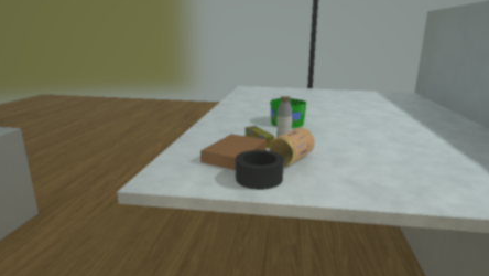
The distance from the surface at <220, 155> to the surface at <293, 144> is 17.5 cm.
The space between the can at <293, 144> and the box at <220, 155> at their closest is 3.9 cm.
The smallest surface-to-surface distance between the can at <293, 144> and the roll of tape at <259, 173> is 3.3 cm.
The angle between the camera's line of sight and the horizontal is 19 degrees.
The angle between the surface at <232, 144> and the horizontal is 0 degrees.
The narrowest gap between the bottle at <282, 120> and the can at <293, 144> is 6.4 cm.
